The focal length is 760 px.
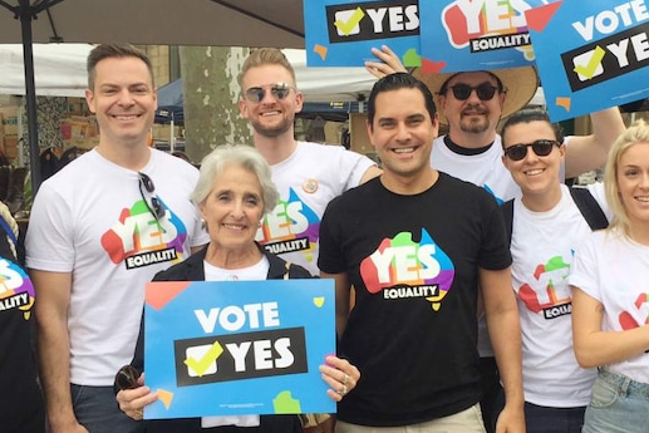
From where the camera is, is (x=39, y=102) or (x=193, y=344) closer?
(x=193, y=344)

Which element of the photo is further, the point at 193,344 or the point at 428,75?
the point at 428,75

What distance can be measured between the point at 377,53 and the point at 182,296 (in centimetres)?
144

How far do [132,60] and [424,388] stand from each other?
1.43m

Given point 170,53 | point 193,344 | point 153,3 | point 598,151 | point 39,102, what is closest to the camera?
point 193,344

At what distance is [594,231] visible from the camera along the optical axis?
2.49 metres

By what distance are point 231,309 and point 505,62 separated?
5.16 feet

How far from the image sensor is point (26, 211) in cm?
704

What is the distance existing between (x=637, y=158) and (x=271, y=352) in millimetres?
1251

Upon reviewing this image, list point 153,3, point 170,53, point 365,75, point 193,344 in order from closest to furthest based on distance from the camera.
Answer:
point 193,344, point 153,3, point 365,75, point 170,53

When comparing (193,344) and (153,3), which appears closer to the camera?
(193,344)

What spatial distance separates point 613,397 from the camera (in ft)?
7.37

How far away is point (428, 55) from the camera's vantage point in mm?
3036

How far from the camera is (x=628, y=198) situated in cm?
230

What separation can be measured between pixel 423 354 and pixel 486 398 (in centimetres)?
59

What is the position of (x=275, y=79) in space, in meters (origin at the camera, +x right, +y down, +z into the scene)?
(-0.18, -0.50, 2.83)

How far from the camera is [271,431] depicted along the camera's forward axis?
88.5 inches

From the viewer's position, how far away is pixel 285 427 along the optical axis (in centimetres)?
227

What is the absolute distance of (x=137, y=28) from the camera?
5.02 metres

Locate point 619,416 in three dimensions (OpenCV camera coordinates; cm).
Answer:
(89, 61, 223)

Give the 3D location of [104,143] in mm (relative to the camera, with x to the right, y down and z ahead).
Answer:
(-724, -240, 2583)

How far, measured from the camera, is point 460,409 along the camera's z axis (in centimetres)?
239

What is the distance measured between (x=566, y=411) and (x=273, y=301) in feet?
3.62
